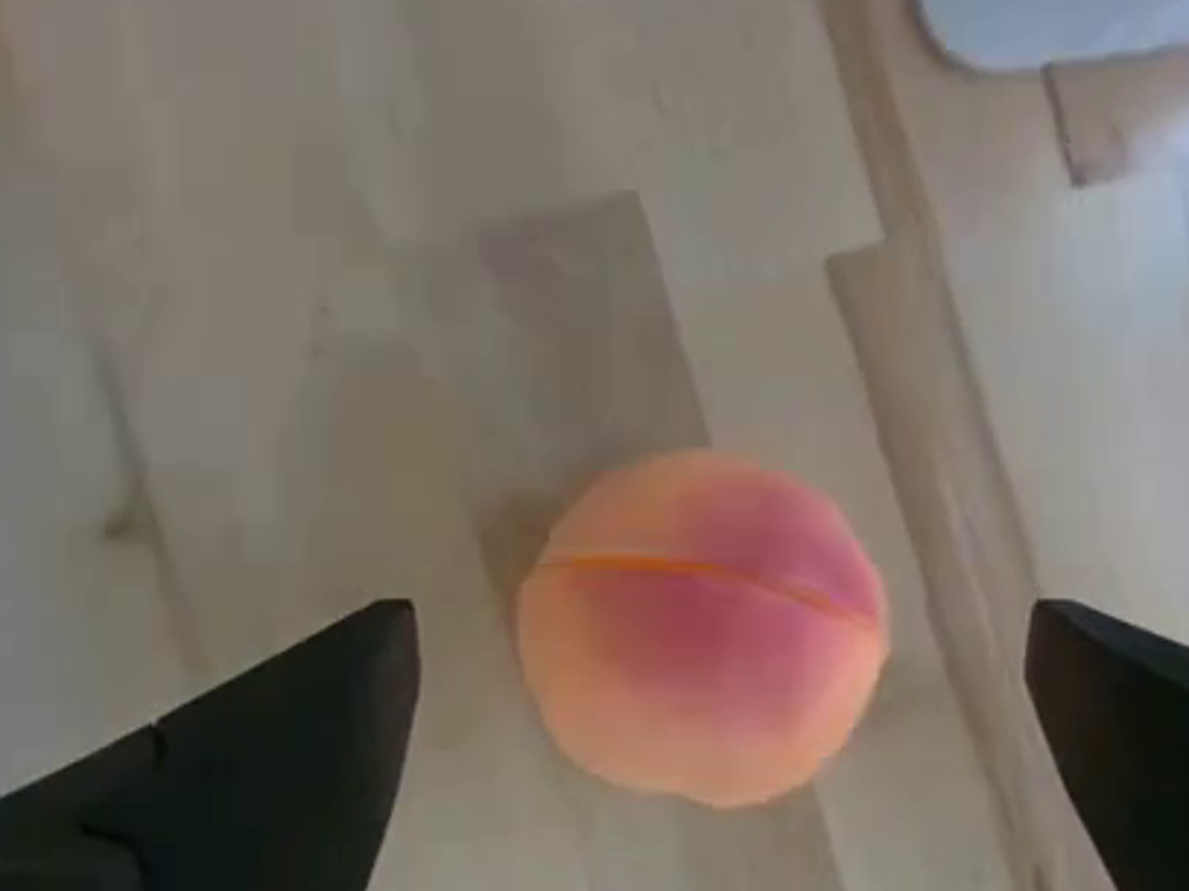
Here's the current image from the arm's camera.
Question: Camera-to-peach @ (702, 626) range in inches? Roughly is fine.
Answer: 5 inches

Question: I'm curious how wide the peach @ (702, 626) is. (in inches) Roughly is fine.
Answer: 2 inches

